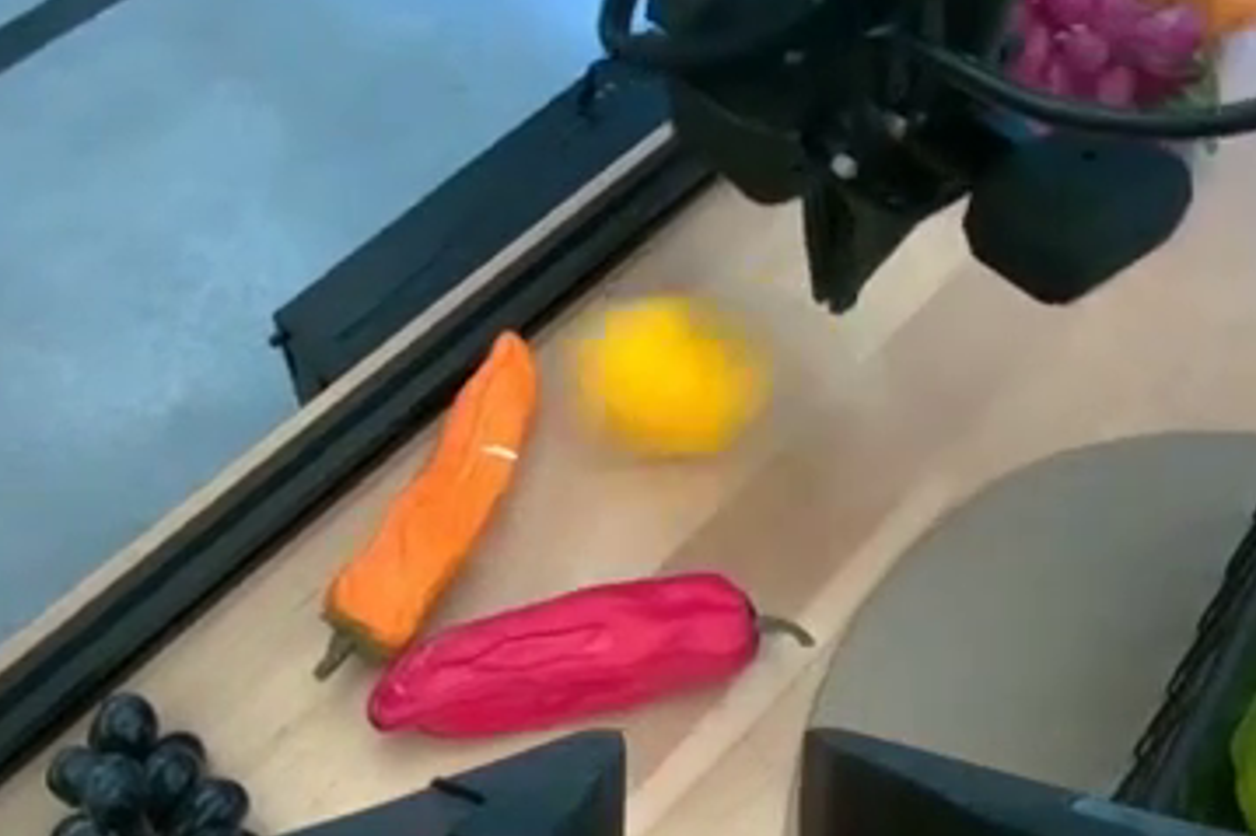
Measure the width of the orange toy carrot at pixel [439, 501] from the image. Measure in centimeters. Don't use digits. three centimetres
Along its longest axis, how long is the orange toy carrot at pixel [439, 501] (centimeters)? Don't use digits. thirteen centimetres
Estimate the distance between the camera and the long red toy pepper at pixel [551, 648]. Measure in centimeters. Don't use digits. thirty-six centimetres
